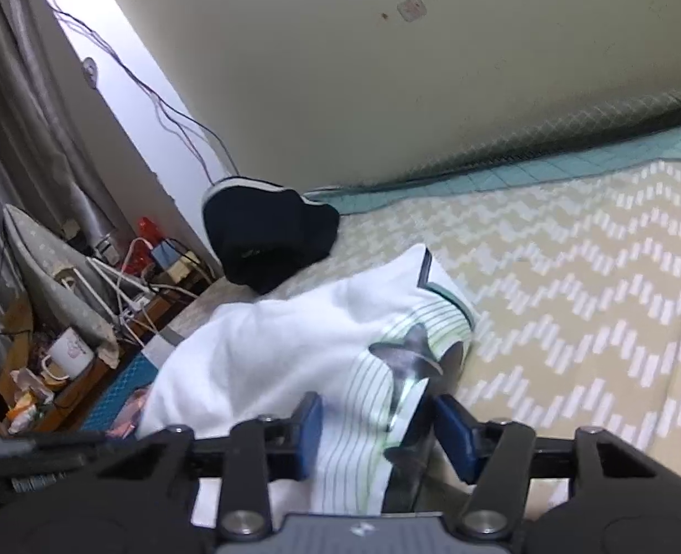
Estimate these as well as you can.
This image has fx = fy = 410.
the spot at pixel column 649, row 65 distance from lens ... 264 millimetres
the spot at pixel column 97, row 77 vs the spot at pixel column 602, row 72 nearer ... the spot at pixel column 602, row 72
the spot at pixel column 417, row 3 observed depth ... 371 millimetres
farther item, the spot at pixel column 109, row 41 vs the spot at pixel column 112, row 164 ... the spot at pixel column 112, row 164
depth of the spot at pixel column 89, row 370 ... 695 millimetres
